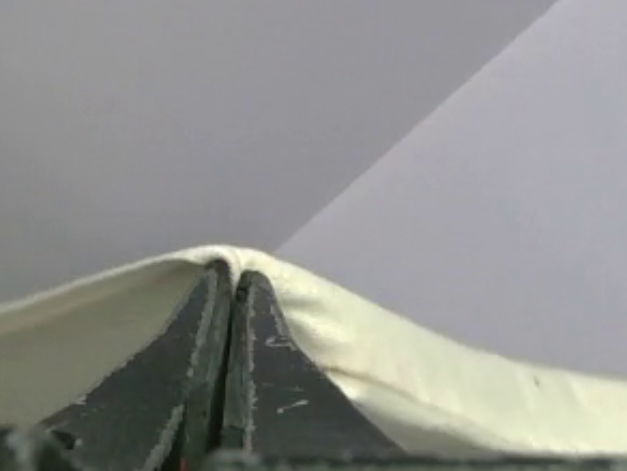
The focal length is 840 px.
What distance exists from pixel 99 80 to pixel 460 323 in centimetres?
48.3

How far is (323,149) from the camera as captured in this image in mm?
975

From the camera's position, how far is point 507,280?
0.937 metres

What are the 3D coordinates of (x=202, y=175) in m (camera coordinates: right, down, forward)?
(-0.119, -0.065, 0.898)

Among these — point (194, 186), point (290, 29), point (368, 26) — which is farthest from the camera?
point (194, 186)

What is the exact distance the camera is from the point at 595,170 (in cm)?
91.1

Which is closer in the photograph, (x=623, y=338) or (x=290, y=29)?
(x=290, y=29)

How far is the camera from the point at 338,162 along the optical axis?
1013mm

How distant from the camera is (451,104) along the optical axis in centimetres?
101.1

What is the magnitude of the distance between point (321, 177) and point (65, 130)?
363mm

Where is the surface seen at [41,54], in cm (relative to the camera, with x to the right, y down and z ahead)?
(-21.9, -14.6, 66.1)

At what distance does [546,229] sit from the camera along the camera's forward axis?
0.926 metres

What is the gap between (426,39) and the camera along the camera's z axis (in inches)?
35.62

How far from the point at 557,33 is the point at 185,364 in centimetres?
94.4

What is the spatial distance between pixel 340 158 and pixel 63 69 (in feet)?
1.325

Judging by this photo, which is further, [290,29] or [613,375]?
[613,375]

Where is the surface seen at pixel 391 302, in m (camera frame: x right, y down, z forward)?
(0.091, 0.077, 1.003)

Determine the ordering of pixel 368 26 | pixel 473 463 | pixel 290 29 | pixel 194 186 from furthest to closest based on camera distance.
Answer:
pixel 194 186 > pixel 368 26 > pixel 290 29 > pixel 473 463

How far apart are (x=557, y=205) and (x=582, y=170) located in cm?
4.6

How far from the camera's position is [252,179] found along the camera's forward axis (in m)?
0.953

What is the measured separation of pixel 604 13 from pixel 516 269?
0.302m

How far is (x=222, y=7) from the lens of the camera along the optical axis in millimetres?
720
